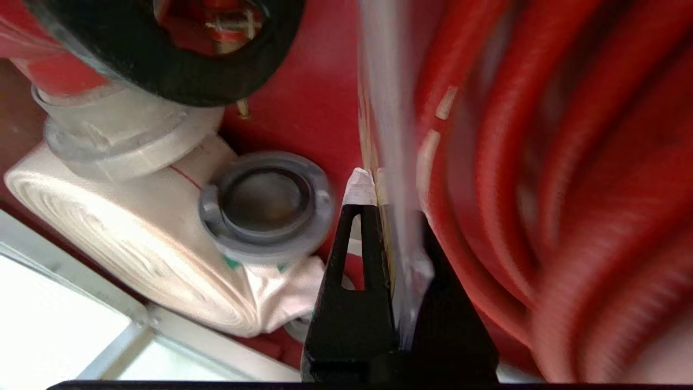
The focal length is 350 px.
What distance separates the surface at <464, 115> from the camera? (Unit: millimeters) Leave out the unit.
157
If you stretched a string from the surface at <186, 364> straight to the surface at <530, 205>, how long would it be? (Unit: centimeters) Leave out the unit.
42
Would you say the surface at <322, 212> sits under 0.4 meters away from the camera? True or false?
True.
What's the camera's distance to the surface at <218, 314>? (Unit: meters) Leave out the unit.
0.40
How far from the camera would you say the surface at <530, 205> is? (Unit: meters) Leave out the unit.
0.18
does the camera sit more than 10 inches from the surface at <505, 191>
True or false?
False.
